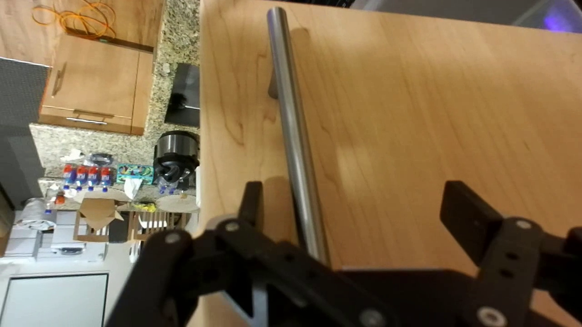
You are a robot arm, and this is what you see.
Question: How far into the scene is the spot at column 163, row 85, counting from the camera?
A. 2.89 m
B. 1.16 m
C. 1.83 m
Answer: C

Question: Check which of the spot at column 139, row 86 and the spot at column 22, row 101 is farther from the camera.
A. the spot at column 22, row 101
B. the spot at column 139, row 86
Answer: A

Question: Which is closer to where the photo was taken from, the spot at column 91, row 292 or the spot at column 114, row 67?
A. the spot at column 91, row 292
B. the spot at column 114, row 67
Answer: B

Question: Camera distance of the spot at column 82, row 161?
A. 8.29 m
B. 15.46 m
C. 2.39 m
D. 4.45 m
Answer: C

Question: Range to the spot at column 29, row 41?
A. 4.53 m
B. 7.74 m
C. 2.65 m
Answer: C

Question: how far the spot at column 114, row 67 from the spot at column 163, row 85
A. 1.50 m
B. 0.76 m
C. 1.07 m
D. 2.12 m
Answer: C

